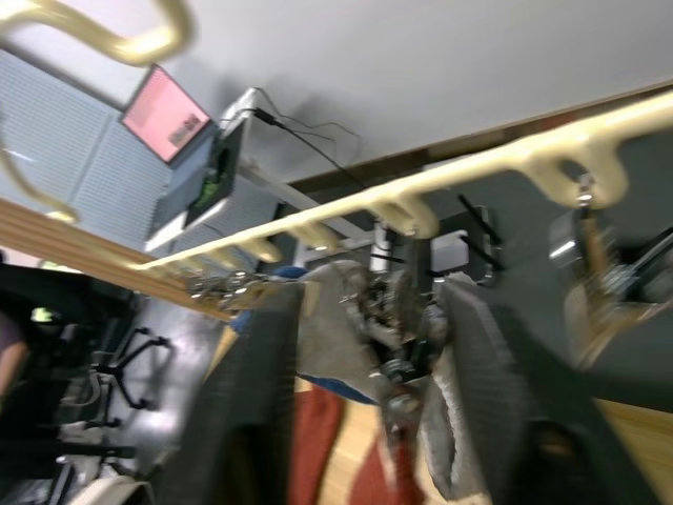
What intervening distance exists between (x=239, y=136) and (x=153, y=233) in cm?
54.3

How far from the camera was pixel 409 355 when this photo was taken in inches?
3.88

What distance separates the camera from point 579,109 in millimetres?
1070

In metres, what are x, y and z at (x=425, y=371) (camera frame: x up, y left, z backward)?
(-0.029, -0.021, -0.097)

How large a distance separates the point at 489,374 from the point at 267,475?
41mm

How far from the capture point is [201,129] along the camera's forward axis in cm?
130.5

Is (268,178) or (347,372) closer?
(347,372)

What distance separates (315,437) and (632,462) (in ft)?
1.381

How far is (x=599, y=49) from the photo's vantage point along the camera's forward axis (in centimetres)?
89.3

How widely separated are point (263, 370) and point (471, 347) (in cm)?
4.1

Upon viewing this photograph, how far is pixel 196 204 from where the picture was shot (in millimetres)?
1160

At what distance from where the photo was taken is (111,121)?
5.282 ft

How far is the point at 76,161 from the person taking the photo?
1548 mm

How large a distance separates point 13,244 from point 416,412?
47.9 cm

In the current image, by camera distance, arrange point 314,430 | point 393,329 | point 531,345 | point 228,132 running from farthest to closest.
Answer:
point 228,132
point 314,430
point 393,329
point 531,345

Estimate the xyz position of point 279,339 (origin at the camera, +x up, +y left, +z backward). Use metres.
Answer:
(-0.017, 0.011, -0.076)

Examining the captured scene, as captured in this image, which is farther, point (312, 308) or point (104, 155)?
point (104, 155)

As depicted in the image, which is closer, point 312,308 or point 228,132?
point 312,308

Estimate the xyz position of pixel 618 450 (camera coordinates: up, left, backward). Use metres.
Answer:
(-0.029, -0.040, -0.058)

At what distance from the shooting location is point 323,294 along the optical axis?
0.108 m

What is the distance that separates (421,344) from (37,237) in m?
0.476

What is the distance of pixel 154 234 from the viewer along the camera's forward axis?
4.520 feet

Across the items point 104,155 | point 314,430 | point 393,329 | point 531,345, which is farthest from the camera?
point 104,155
